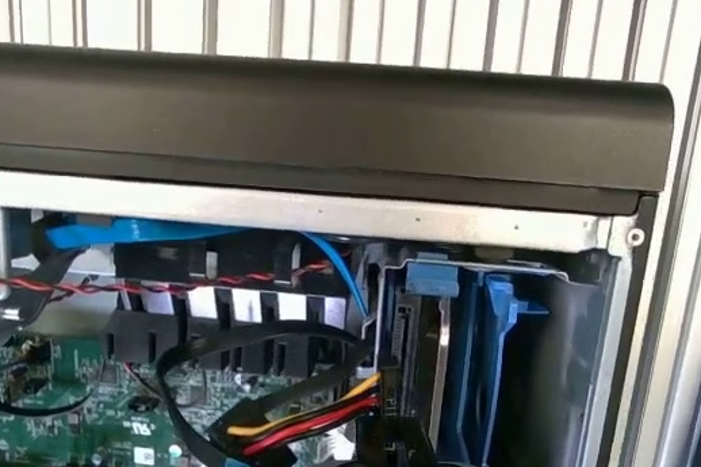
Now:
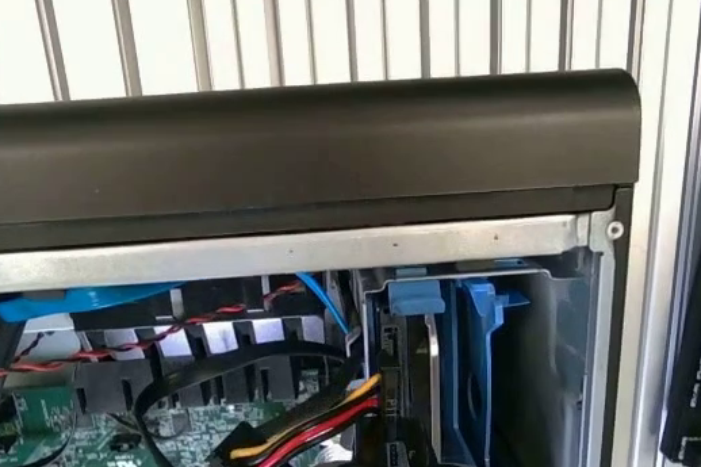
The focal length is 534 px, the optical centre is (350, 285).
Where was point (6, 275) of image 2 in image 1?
[65, 196]
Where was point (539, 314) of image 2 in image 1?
[556, 327]
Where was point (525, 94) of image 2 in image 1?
[563, 94]
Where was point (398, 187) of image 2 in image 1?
[428, 164]
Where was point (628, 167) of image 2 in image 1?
[655, 175]
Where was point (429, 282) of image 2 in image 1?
[448, 267]
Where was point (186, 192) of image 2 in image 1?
[233, 142]
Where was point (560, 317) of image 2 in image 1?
[577, 331]
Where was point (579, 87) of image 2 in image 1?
[617, 95]
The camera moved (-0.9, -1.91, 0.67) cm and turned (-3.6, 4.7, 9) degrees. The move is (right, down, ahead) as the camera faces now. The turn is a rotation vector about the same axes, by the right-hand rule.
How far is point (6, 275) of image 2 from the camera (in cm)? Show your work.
Match in image 1: (65, 196)
Lens distortion: small
Corrected for the turn = (65, 196) rotated by (3.6, -4.7, -9) degrees = (-11, 208)
Disparity in y = 208 − 275 = -67 px
Pixels from centre = 208 − 285 = -77 px
Depth = (focal length × move down − pixels from centre × move ahead) ÷ disparity = (534 × (-1.91) − (-77) × 0.67) ÷ (-67) = (-1019.94 − (-51.59)) ÷ (-67) = -968.35 ÷ (-67) = 14.5 cm
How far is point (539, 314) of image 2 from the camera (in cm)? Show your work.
Match in image 1: (556, 327)
Lens distortion: small
Corrected for the turn = (556, 327) rotated by (3.6, -4.7, -9) degrees = (508, 264)
Disparity in y = 264 − 314 = -50 px
Pixels from centre = 264 − 285 = -21 px
Depth = (focal length × move down − pixels from centre × move ahead) ÷ disparity = (534 × (-1.91) − (-21) × 0.67) ÷ (-50) = (-1019.94 − (-14.07)) ÷ (-50) = -1005.87 ÷ (-50) = 20.1 cm
